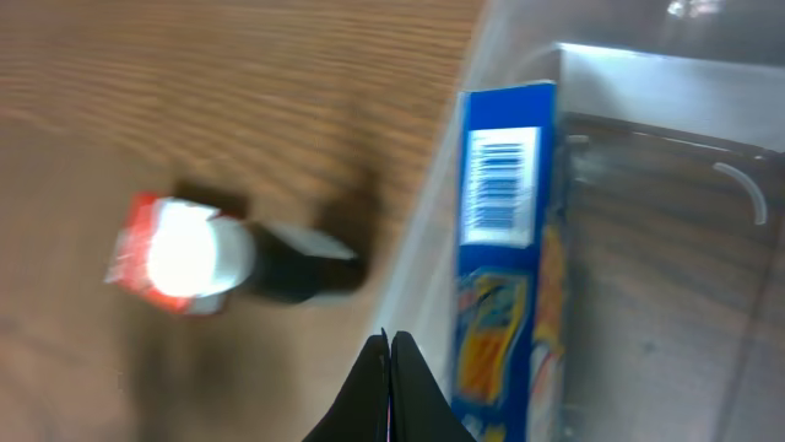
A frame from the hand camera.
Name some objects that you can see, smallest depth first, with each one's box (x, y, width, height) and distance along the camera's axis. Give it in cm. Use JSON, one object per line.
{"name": "blue snack box", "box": [451, 81, 113, 361], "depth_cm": 13.4}
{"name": "red and white box", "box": [105, 192, 149, 124], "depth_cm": 14.9}
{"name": "clear plastic bin", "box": [373, 0, 412, 442], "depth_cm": 19.0}

